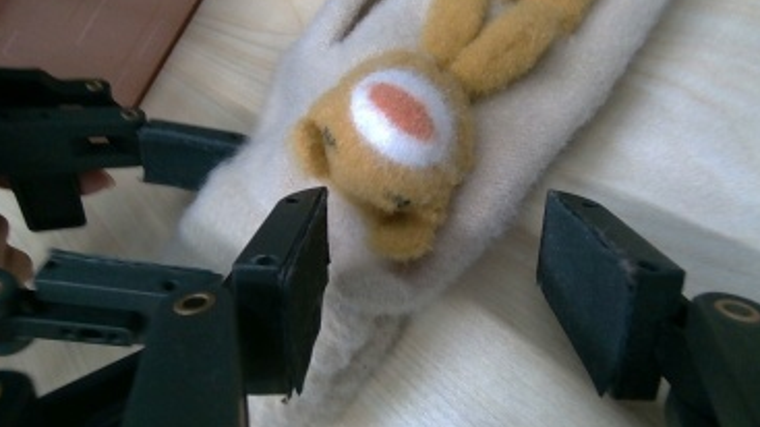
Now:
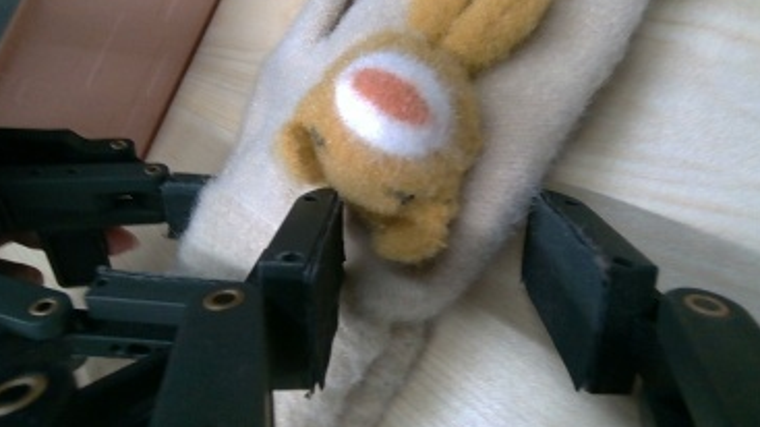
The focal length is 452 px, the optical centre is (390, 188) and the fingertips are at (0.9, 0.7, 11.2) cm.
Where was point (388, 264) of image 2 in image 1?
[378, 259]
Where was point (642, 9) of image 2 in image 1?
[627, 62]
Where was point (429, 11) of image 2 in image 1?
[441, 37]
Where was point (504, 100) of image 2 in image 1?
[497, 126]
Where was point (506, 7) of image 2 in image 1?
[509, 44]
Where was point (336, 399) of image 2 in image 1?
[325, 381]
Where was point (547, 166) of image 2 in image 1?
[528, 190]
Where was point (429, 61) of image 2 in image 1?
[439, 84]
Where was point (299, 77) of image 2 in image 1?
[312, 78]
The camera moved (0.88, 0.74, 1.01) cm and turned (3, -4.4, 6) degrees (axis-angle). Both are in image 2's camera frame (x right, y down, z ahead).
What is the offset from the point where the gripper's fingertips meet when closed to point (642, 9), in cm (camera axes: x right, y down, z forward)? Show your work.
In image 1: (627, 62)
Lens distortion: small
With the camera's turn undone = (627, 62) rotated by (-3, 4.4, -6) degrees = (655, 56)
Shift in y = 56 - 9 = 47 px
Pixels from centre = 56 - 188 = -132 px
Depth = (focal length · move down - pixels from centre · move ahead) / shift = (452 · 0.74 - (-132) · 1.01) / 47 = (334.48 - (-133.32)) / 47 = 467.8 / 47 = 10.0 cm
Right of the camera = (x - centre x) · depth / focal length = (642 - 390) · 10.0 / 452 = 5.6 cm
Down from the camera = (y - centre y) · depth / focal length = (9 - 188) · 10.0 / 452 = -4.0 cm
From the fingertips = (right, down, depth) - fingertips = (5.6, -4.0, 10.0) - (0.9, 0.7, 11.2) = (4.7, -4.7, -1.2) cm
If I closed now, would that point be between the fingertips? no
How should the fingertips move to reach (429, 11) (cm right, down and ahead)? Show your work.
In image 1: (441, 37)
Lens distortion: small
With the camera's turn undone = (441, 37) rotated by (-3, 4.4, -6) degrees = (461, 55)
Shift in y = 55 - 11 = 44 px
Pixels from centre = 55 - 188 = -133 px
Depth = (focal length · move down - pixels from centre · move ahead) / shift = (452 · 0.74 - (-133) · 1.01) / 44 = (334.48 - (-134.33)) / 44 = 468.81 / 44 = 10.7 cm
Right of the camera = (x - centre x) · depth / focal length = (429 - 390) · 10.7 / 452 = 0.9 cm
Down from the camera = (y - centre y) · depth / focal length = (11 - 188) · 10.7 / 452 = -4.2 cm
From the fingertips = (right, down, depth) - fingertips = (0.9, -4.2, 10.7) - (0.9, 0.7, 11.2) = (0.0, -4.9, -0.5) cm
If I closed now, would that point be between the fingertips? no
